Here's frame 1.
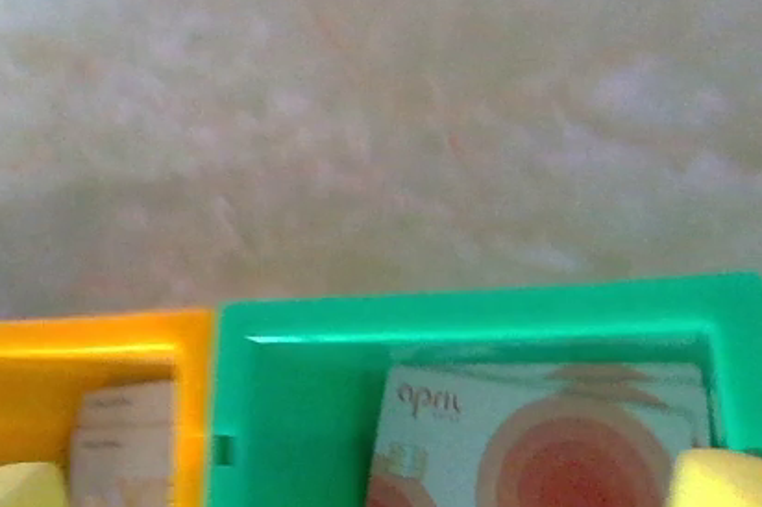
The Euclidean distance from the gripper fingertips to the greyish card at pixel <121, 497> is 192 mm.
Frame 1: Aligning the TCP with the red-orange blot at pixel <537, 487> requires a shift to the right.
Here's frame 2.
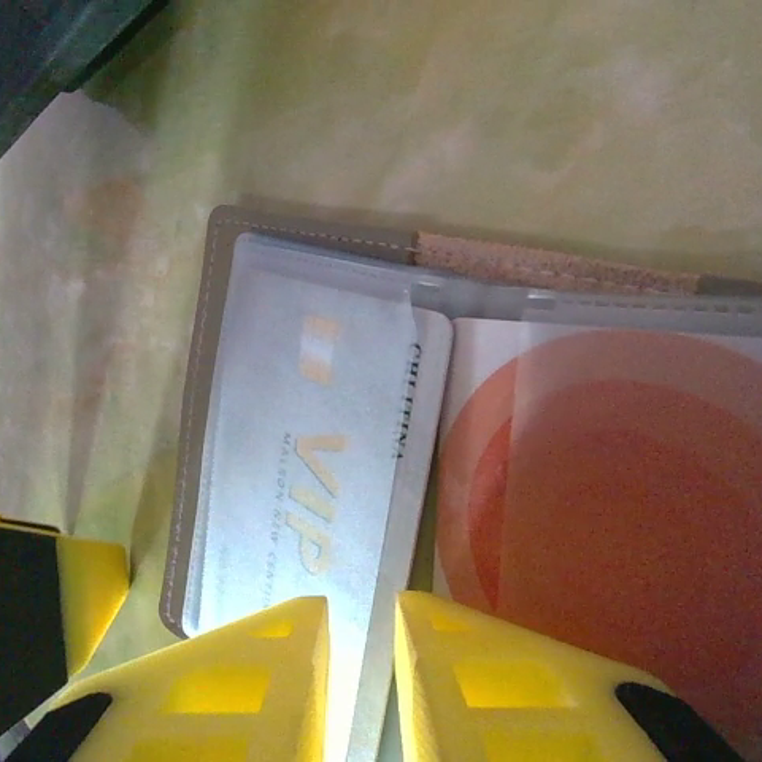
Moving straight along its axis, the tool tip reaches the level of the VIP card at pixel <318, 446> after 33 mm.
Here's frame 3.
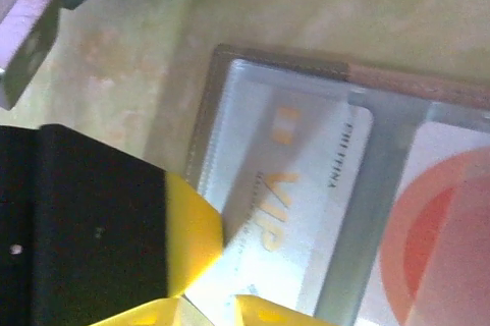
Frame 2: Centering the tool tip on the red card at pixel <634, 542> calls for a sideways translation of 33 mm right.
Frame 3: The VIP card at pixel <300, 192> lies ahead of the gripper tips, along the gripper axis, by 44 mm.
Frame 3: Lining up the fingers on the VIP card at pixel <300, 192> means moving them 31 mm right and 9 mm up.
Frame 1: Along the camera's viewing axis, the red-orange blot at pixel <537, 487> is 196 mm out.
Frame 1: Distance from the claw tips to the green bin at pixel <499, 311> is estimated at 68 mm.
